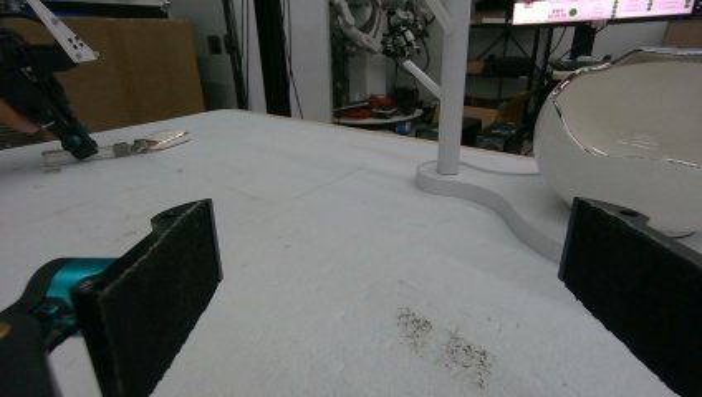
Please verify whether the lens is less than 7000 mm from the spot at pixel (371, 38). Yep
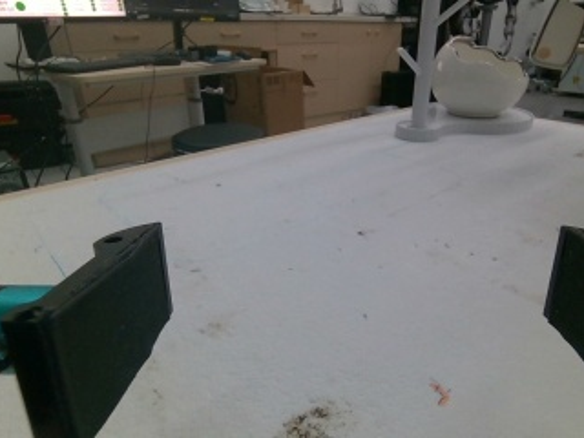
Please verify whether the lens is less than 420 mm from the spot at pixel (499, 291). Yep
